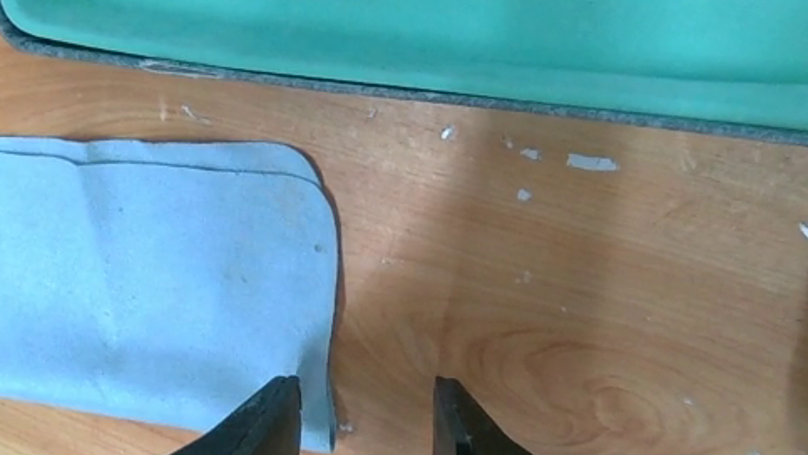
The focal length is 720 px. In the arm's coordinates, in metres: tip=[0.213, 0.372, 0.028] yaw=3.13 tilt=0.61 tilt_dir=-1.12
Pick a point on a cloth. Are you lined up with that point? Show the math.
Cloth: pixel (76, 278)
Going straight down, the gripper lands at: (378, 381)
Error right in the image ~ -0.073 m
Error up in the image ~ 0.018 m
Image right, in the arm's axes = (cos(yaw), sin(yaw)) = (cos(3.13), sin(3.13)) = (-1.000, 0.012)
Image up, in the arm's axes = (-sin(yaw), cos(yaw)) = (-0.012, -1.000)
Move = error right * image right + error up * image up = -0.073 * (-1.000, 0.012) + 0.018 * (-0.012, -1.000) = (0.073, -0.019) m
Target = tip + move = (0.213, 0.372) + (0.073, -0.019) = (0.286, 0.353) m
Distance to move = sqrt(0.073**2 + (-0.019)**2) = 0.075 m
Lined up (within 0.02 m)? 0.075 >= 0.02, so no
